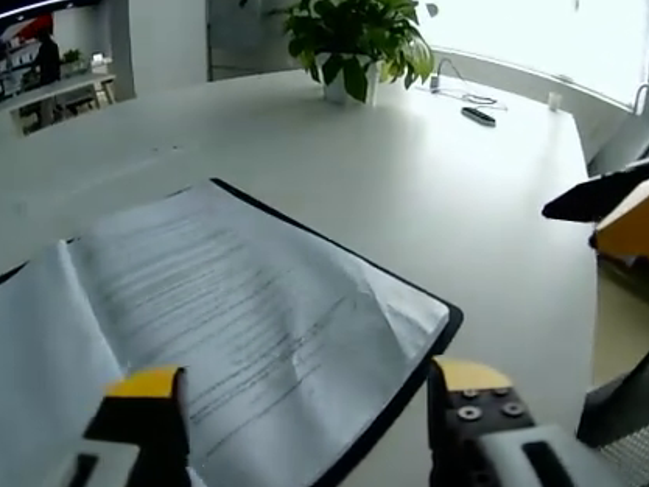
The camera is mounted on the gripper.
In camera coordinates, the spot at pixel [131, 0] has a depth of 66 inches.
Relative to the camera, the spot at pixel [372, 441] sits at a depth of 6 inches.
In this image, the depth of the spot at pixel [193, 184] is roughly 15 inches.
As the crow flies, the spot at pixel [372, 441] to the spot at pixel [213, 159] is 16 inches.
